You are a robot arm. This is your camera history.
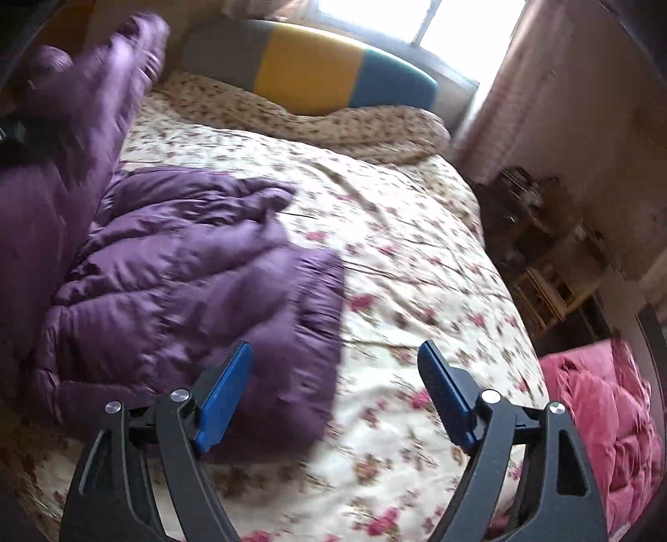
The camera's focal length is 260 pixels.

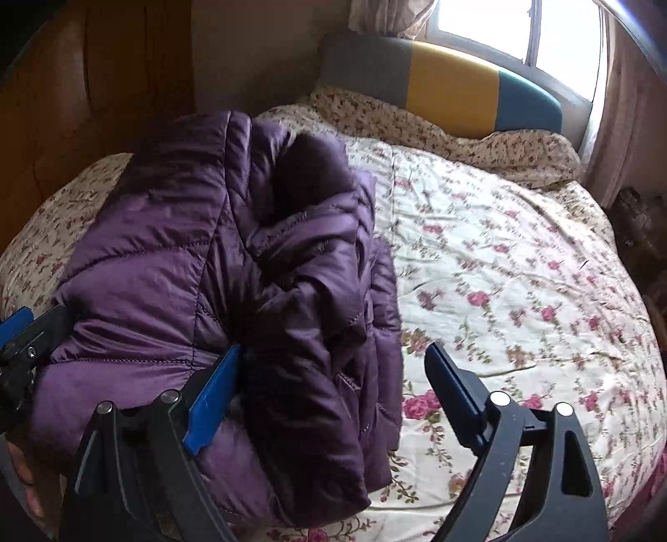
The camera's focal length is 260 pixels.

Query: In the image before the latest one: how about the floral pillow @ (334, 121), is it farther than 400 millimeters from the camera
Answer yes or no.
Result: yes
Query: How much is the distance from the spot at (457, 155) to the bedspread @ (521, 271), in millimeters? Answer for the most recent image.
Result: approximately 753 millimeters
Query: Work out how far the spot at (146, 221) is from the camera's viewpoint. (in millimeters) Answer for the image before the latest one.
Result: approximately 172 millimeters
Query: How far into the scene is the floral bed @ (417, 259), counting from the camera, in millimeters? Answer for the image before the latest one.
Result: approximately 366 millimeters
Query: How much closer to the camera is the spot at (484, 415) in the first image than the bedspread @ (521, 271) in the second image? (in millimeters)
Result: 193 millimeters
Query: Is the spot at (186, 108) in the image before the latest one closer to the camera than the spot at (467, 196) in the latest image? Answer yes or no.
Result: no
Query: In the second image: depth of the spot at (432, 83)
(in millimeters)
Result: approximately 732 millimeters
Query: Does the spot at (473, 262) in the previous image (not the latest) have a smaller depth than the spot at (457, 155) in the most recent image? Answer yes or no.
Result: yes
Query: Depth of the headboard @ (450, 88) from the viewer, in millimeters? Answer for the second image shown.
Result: approximately 722 millimeters
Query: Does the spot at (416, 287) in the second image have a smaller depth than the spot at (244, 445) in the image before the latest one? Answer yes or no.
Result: no
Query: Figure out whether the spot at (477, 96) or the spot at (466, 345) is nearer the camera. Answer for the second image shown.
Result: the spot at (466, 345)
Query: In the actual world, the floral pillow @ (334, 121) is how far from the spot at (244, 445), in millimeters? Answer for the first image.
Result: approximately 1004 millimeters
